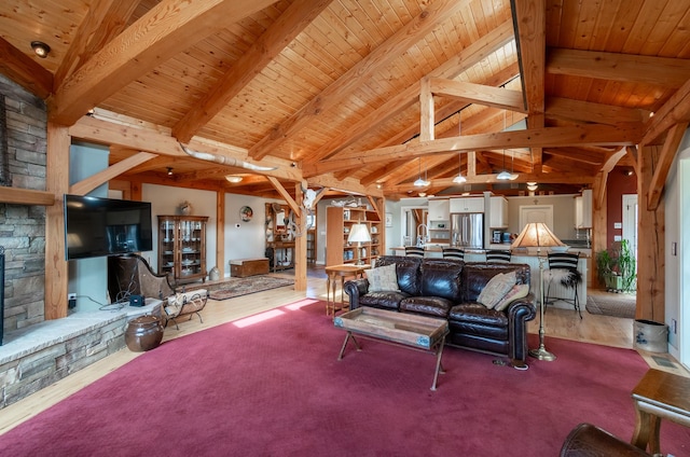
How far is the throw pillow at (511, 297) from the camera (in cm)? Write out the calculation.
Edges: (494, 308), (529, 286)
Physical size ≈ 44.0 cm
Apparent size = √((529 − 494)² + (308 − 286)²) = 41 px
Focal length ≈ 310 px
Depth = focal length × physical size ÷ apparent size = 310 × 44.0 ÷ 41 = 332.7 cm
